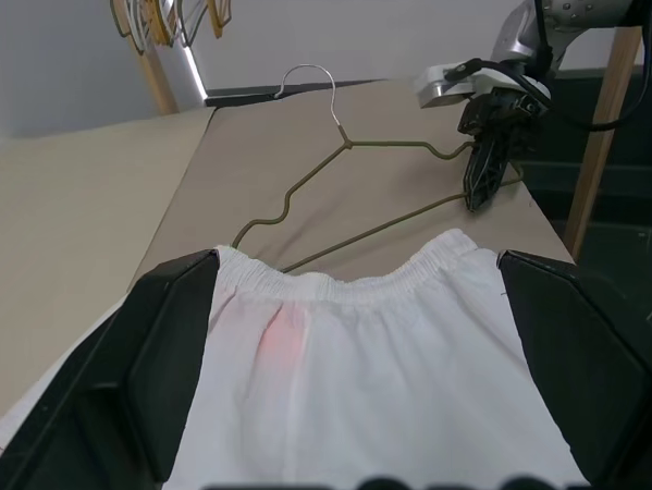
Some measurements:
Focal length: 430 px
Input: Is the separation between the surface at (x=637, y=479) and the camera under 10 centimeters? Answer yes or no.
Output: yes
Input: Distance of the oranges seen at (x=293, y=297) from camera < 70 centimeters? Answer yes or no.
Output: no oranges in view
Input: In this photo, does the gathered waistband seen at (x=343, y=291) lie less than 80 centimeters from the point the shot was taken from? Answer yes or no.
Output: yes
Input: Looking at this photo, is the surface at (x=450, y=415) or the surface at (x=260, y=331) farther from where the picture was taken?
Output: the surface at (x=260, y=331)
